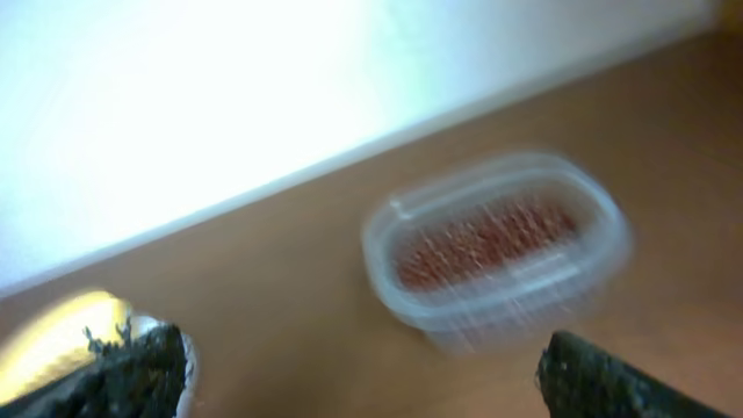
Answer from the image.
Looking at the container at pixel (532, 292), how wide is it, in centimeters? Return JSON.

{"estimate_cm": 15.9}

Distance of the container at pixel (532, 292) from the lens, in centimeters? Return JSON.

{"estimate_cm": 21.1}

